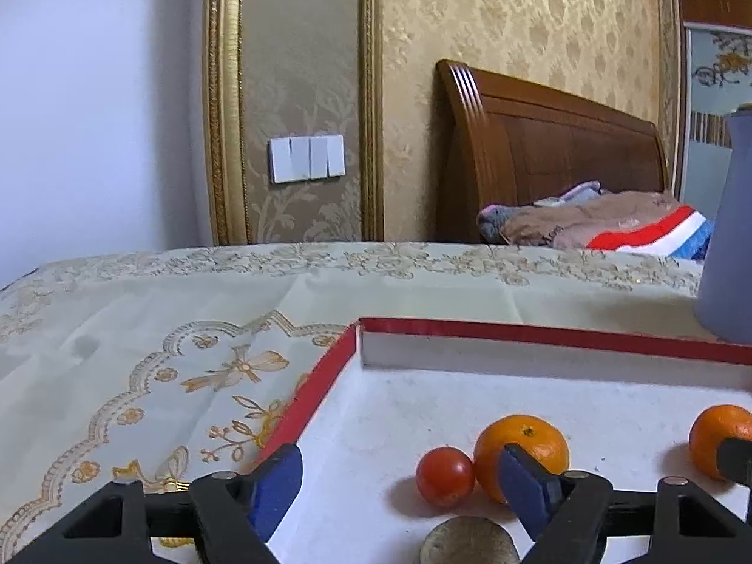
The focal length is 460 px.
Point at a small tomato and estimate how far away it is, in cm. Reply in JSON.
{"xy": [445, 476], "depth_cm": 18.8}
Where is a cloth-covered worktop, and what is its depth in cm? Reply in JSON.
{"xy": [121, 358], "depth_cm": 31.3}
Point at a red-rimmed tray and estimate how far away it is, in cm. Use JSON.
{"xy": [582, 338], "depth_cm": 28.1}
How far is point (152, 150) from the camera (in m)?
0.741
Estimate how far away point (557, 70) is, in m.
1.440
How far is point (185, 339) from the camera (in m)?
0.346
